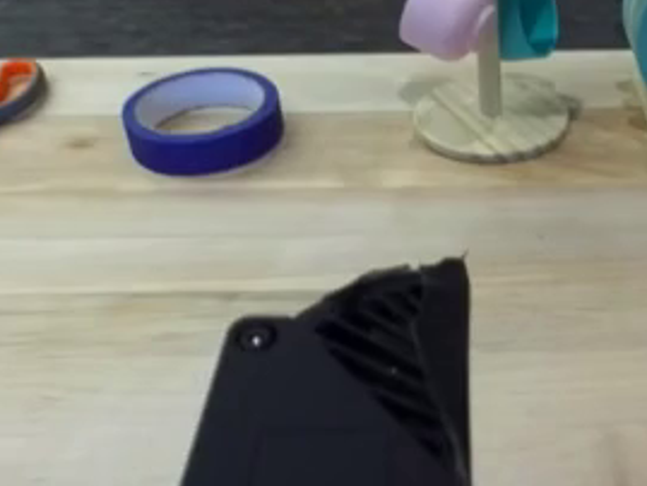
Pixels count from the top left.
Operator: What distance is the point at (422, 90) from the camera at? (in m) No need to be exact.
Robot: The point at (422, 90) sits about 0.61 meters away.
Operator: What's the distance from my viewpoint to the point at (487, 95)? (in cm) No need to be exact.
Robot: It's roughly 55 centimeters from the lens.
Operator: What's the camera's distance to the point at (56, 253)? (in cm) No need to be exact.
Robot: The depth is 51 centimeters.
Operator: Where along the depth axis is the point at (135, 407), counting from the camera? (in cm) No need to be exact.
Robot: About 41 centimeters from the camera.
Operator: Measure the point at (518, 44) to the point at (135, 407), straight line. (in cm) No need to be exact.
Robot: Straight line: 31 centimeters.
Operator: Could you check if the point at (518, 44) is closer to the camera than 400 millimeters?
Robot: nope
